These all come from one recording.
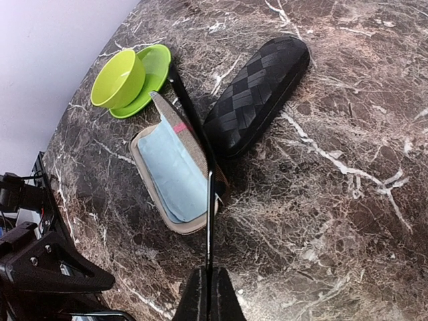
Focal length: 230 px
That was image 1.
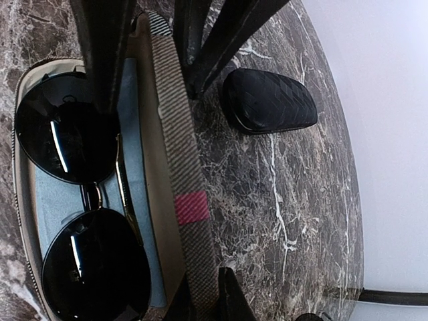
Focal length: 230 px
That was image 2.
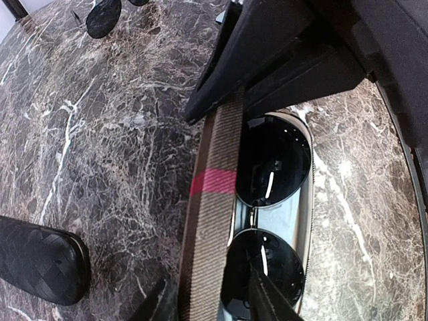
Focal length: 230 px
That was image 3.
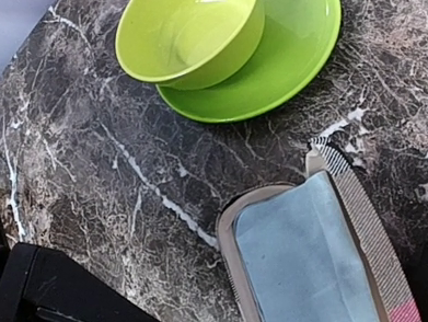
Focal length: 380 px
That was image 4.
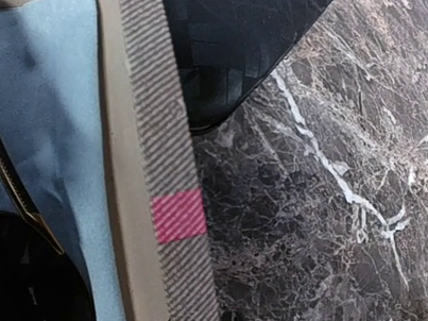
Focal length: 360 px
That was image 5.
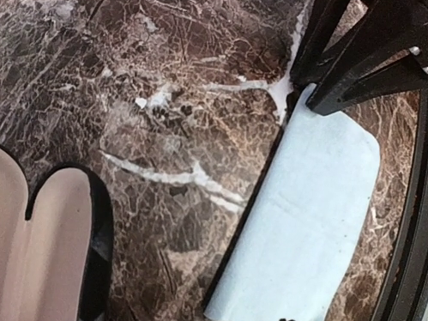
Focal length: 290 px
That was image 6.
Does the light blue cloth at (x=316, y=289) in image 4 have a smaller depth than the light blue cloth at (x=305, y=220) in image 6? no
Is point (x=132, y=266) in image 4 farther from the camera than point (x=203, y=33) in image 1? no
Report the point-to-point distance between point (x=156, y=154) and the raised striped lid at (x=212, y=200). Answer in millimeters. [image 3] about 115 millimeters
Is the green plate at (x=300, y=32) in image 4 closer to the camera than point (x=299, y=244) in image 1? no
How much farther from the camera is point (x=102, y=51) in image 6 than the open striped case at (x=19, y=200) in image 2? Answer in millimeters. 52 millimeters
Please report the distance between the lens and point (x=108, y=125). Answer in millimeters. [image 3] about 206 millimeters
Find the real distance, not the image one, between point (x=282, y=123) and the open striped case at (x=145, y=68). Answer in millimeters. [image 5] about 127 millimeters
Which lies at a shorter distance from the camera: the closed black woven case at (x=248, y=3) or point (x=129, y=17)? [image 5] point (x=129, y=17)
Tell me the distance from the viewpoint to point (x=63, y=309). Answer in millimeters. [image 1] about 145 millimeters
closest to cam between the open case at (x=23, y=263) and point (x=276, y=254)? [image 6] the open case at (x=23, y=263)
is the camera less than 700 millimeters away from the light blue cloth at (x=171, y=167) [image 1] yes
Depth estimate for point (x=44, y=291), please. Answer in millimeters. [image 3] about 125 millimeters
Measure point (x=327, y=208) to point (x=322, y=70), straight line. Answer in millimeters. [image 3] about 118 millimeters
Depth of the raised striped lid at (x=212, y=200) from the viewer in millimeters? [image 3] about 86 millimeters
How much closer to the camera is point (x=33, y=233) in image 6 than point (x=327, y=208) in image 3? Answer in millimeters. 47 millimeters
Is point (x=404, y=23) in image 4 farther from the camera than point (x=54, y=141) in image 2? yes
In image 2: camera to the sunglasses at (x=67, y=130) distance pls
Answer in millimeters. about 93 millimeters
